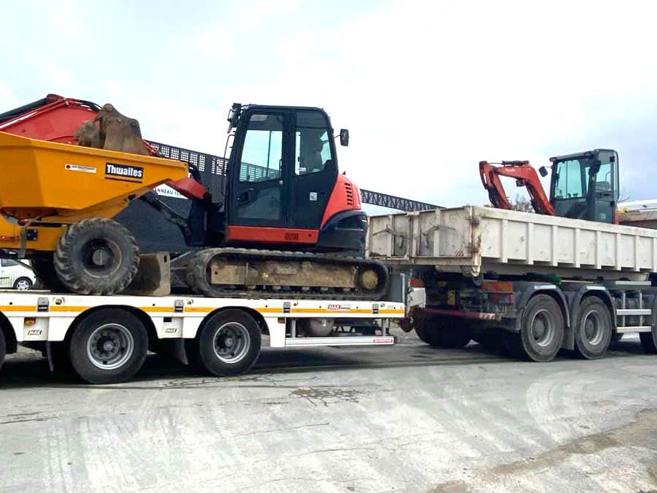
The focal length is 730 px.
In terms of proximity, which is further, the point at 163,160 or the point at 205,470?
the point at 163,160

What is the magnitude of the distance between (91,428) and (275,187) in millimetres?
4794

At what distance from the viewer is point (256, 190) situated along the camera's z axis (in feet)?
33.4

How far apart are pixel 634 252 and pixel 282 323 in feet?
27.9

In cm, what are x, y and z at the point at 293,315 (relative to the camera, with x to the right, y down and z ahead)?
(-49, 94, 1012)

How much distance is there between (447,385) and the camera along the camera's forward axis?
9704 mm

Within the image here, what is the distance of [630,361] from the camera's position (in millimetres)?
13913

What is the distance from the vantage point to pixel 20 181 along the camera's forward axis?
8.31 m

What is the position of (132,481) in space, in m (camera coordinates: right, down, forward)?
(-1.31, 1.55, 4.89)

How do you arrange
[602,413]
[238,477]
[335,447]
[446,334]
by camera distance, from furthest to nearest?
[446,334], [602,413], [335,447], [238,477]

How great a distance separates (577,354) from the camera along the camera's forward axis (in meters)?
14.4

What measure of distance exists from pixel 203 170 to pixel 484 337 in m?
6.77

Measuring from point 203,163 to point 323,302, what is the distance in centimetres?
266

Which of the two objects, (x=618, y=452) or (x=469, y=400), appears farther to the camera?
(x=469, y=400)

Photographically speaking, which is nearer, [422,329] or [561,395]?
[561,395]

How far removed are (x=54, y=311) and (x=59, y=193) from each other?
54.9 inches

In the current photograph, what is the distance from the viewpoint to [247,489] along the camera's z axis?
485 centimetres

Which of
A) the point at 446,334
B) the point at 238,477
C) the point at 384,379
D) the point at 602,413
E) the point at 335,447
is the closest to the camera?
the point at 238,477

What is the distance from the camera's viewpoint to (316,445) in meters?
6.07

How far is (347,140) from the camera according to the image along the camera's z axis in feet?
33.3

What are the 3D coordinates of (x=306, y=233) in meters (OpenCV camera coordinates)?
(-0.33, -0.20, 10.39)

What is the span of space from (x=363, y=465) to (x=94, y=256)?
183 inches

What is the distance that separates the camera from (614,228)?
1460 centimetres
